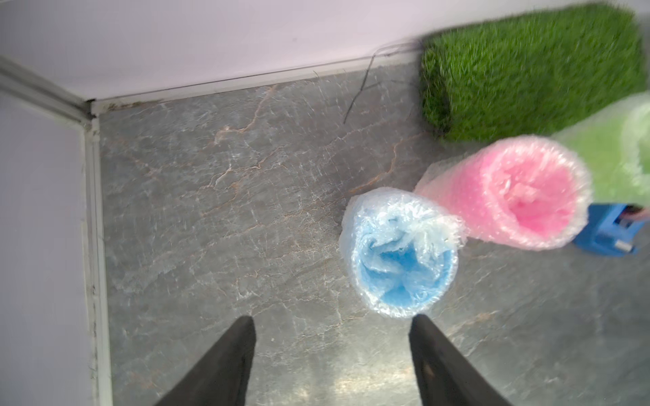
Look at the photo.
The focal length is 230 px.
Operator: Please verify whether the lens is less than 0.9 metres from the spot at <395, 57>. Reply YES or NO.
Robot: YES
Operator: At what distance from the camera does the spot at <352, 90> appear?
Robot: 39 centimetres
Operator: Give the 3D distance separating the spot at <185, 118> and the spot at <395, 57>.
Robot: 38 centimetres
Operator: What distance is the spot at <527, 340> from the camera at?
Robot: 35 centimetres
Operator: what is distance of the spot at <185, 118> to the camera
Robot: 39 centimetres
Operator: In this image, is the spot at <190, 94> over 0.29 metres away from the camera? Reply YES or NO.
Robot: YES
